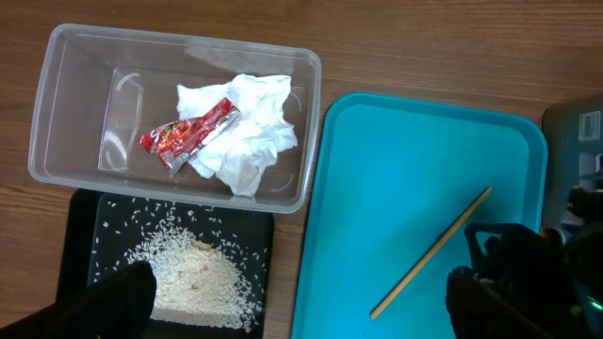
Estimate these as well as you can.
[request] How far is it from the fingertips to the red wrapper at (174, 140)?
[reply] 36.1 cm
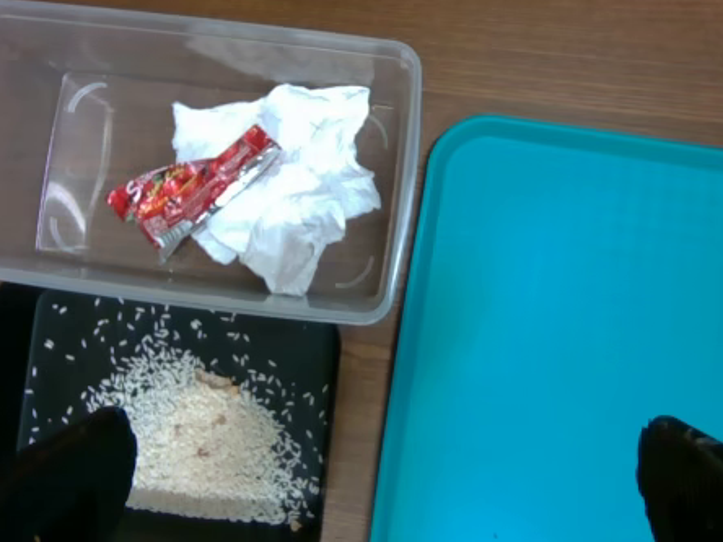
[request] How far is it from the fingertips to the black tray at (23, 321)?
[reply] 44.3 cm
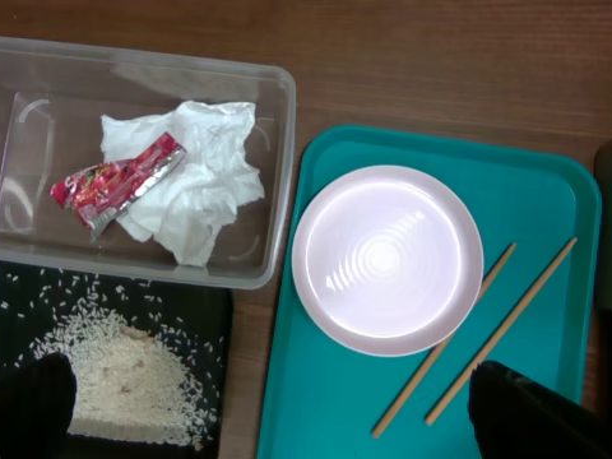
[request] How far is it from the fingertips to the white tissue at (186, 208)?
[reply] 33.4 cm
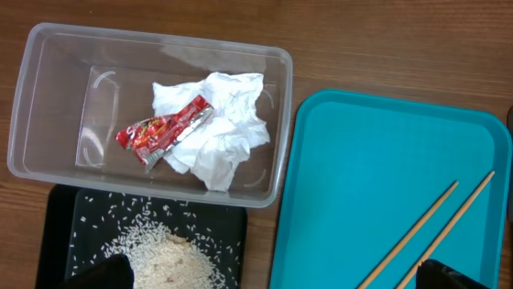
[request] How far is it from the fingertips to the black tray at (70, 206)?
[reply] 44.5 cm
